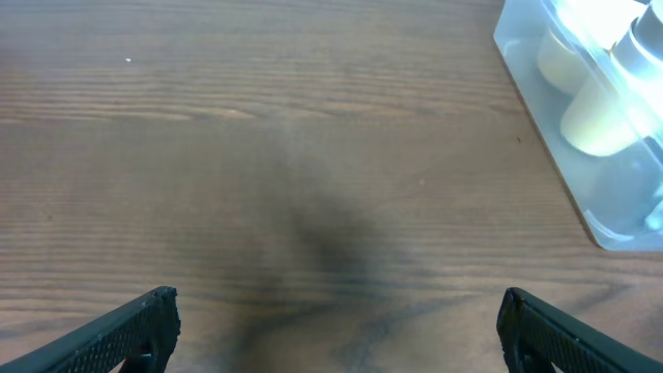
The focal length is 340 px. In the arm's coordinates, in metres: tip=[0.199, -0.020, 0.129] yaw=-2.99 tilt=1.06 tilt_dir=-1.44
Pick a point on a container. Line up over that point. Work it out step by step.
Container: at (597, 118)
Going straight down, the gripper lands at: (320, 367)
Gap right in the image ≈ 0.218 m
Gap up in the image ≈ 0.176 m
Image right, in the arm's axes = (cos(yaw), sin(yaw)) = (cos(-2.99), sin(-2.99)) = (-0.989, -0.151)
Image up, in the arm's axes = (-sin(yaw), cos(yaw)) = (0.151, -0.989)
Move = gap right · image right + gap up · image up = 0.218 · (-0.989, -0.151) + 0.176 · (0.151, -0.989) = (-0.189, -0.207) m
Target = tip + move = (0.199, -0.020) + (-0.189, -0.207) = (0.010, -0.227) m
Length of the move = √((-0.189)² + (-0.207)²) = 0.280 m
Already lined up (within 0.02 m)? 0.280 ≥ 0.02, so no
